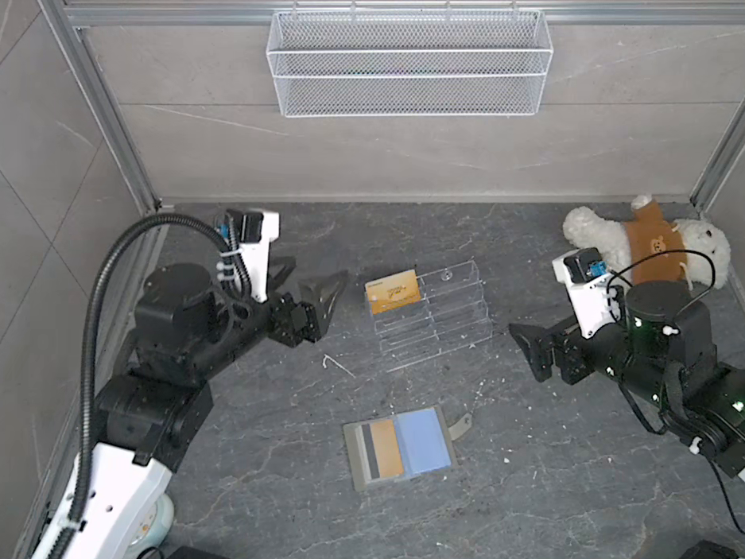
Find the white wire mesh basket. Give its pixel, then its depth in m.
(343, 71), 0.900 m
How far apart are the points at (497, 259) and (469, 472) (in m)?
0.409
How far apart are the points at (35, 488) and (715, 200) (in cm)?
138.5
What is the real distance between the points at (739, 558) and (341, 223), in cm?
84.8
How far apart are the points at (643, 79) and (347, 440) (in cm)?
81.6
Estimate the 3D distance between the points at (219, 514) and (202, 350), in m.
0.421
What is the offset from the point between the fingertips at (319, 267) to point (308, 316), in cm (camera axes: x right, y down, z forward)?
0.1, 4.7, -8.7
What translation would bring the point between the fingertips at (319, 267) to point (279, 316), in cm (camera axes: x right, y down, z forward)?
-2.8, 4.8, -9.1
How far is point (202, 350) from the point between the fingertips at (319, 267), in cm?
18.3
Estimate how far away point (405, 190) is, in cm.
126.9
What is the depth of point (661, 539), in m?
0.817
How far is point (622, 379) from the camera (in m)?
0.613
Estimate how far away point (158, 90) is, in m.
1.060
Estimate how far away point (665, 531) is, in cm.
82.6
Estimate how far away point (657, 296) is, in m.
0.543
